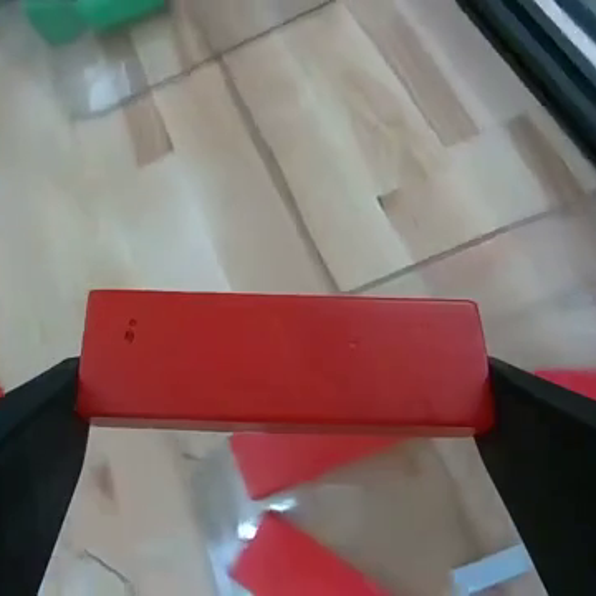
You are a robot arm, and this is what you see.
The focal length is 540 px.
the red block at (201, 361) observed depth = 9.6 cm
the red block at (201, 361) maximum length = 7.3 cm
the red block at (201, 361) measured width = 2.4 cm
